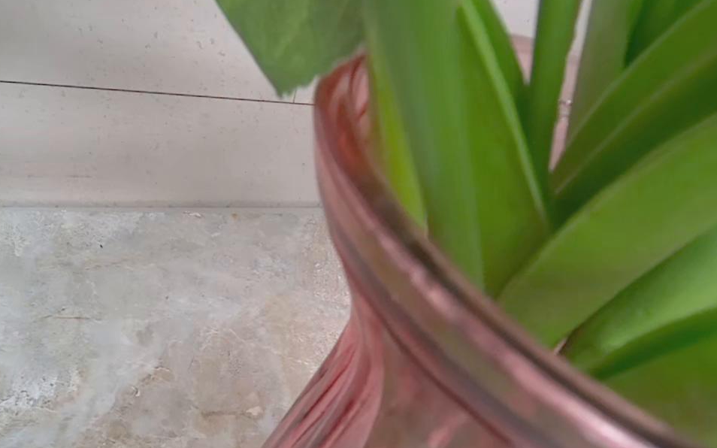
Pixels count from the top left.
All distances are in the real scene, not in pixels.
The Euclidean distance from the spot at pixel column 221, row 131 to the spot at pixel column 352, row 401 measures 30.8 cm.
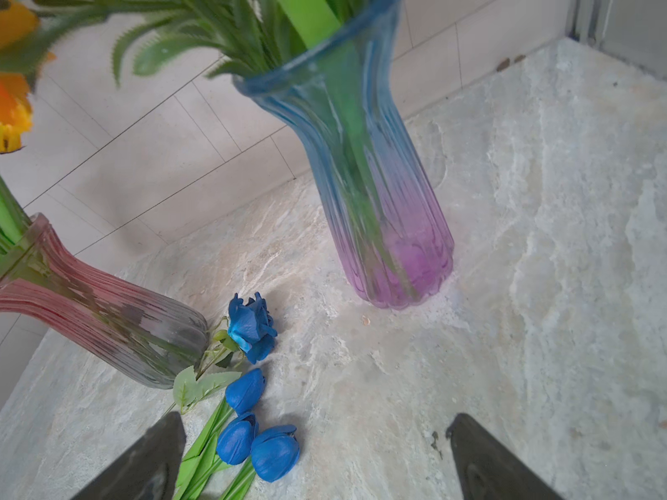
The Euclidean distance from the spot at pixel column 295, row 453 to the spot at pixel column 289, row 273 measures 20.7 cm.
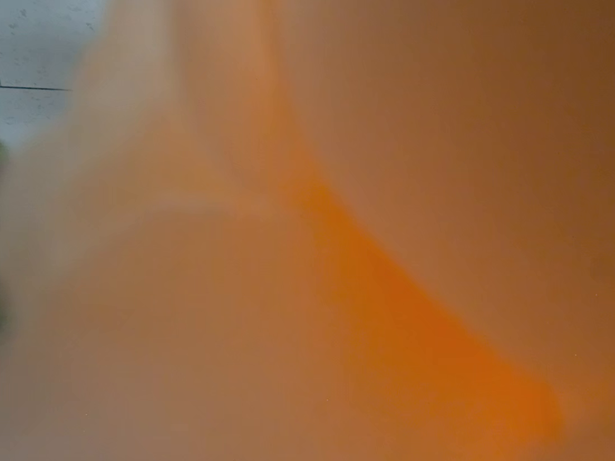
The Euclidean distance from the spot at pixel column 139, row 412 to the spot at pixel column 535, row 440 measures 8.4 cm.
